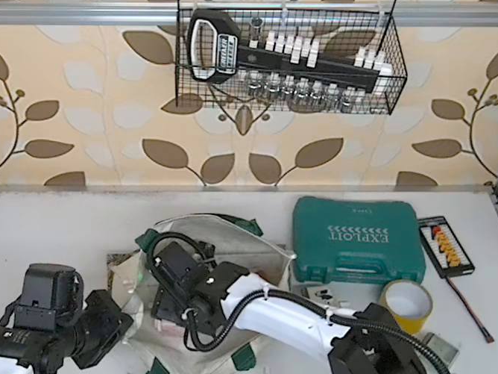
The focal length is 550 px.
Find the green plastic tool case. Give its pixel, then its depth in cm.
(341, 241), 106.7 cm
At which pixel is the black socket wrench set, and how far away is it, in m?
(263, 65), 0.869 m
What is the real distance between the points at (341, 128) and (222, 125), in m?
0.244
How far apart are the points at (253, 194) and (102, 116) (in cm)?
36.7
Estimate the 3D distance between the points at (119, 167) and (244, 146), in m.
0.280
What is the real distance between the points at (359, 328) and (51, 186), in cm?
84.8
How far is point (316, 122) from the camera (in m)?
1.126
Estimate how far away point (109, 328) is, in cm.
74.2
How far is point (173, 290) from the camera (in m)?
0.773
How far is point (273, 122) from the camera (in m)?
1.115
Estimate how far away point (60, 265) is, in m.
0.680
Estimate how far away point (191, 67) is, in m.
0.906
